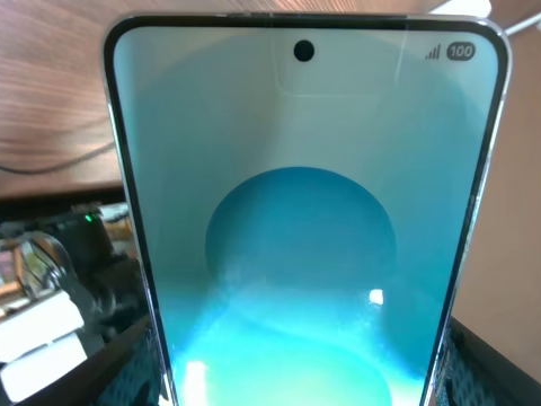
Query: What do the fingertips have to move, sideways, up/down and forward/back, to reach the phone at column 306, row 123, in inches?
Result: 0.1 in right; 2.2 in up; 0.1 in back
